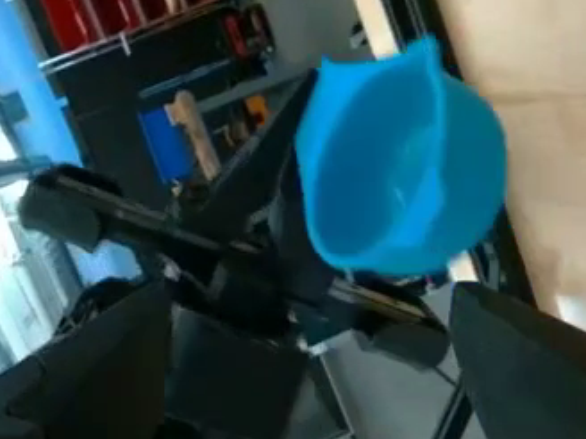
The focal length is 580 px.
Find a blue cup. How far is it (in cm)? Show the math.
Location: (399, 143)
Edge pixels: (387, 60), (420, 274)
Size in the image = sqrt((420 - 387)**2 + (274 - 60)**2) = 217 px
True size ~ 6.4 cm
Depth = focal length * true size / size in the image = 580 * 6.4 / 217 = 17.1 cm
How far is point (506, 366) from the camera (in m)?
0.09
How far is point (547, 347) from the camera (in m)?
0.08
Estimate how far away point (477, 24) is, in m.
0.50
